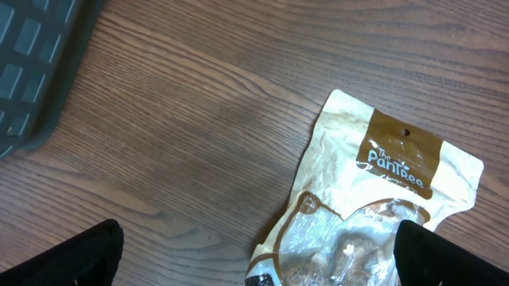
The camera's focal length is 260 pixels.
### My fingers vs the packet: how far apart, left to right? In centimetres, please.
The TCP must translate sideways to align with the packet, by 11.0 centimeters right.

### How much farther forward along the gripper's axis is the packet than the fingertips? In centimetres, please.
The packet lies ahead of the gripper tips, along the gripper axis, by 11.4 centimeters.

